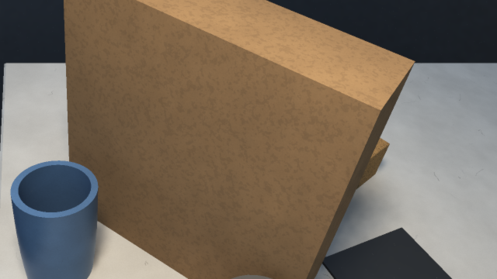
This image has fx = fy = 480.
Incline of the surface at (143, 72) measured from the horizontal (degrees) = 90
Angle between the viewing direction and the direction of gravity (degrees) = 53
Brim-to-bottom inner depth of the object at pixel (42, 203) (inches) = 2.5
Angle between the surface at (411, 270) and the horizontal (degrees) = 0
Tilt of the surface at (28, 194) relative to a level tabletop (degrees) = 90
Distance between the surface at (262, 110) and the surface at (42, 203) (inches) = 6.4
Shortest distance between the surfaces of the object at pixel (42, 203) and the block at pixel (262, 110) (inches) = 0.8
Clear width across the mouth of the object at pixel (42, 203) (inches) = 1.5
